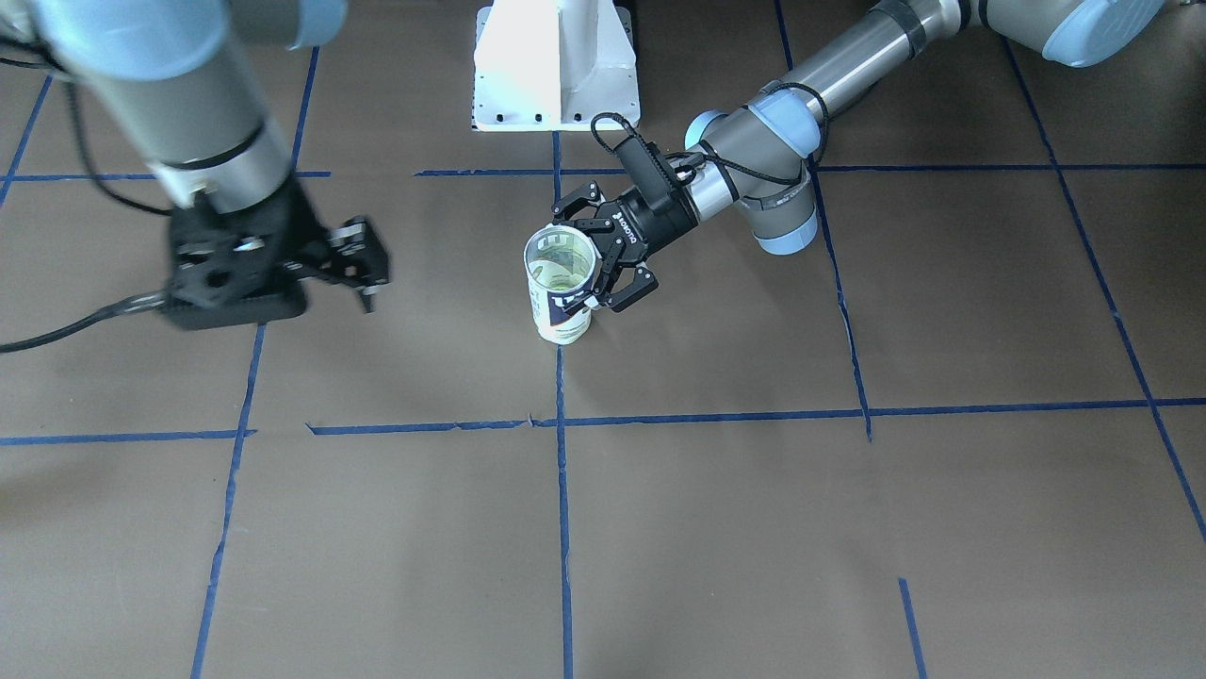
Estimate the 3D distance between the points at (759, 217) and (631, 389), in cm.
27.3
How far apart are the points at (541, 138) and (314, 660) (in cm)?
76.8
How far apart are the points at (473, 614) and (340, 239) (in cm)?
45.6
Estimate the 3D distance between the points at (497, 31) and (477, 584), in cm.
79.5
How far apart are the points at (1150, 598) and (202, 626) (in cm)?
110.5
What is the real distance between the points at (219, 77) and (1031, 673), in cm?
94.5
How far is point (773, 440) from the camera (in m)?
0.84
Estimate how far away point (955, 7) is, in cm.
78.0
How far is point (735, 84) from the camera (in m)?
1.08
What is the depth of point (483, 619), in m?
0.74
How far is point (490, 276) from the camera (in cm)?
91.6
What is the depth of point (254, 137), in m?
0.39
